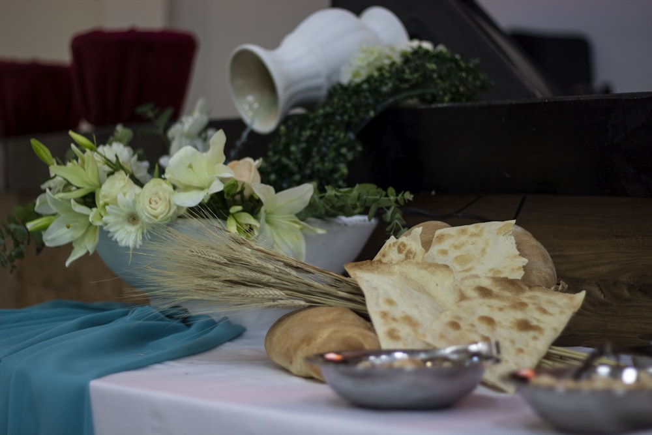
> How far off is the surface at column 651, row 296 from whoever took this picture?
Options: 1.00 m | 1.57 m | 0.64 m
1.57 m
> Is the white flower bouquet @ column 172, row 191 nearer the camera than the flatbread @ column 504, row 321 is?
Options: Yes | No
No
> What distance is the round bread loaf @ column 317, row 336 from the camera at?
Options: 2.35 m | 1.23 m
1.23 m
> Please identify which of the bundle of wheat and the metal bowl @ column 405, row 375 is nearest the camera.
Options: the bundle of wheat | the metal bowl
the metal bowl
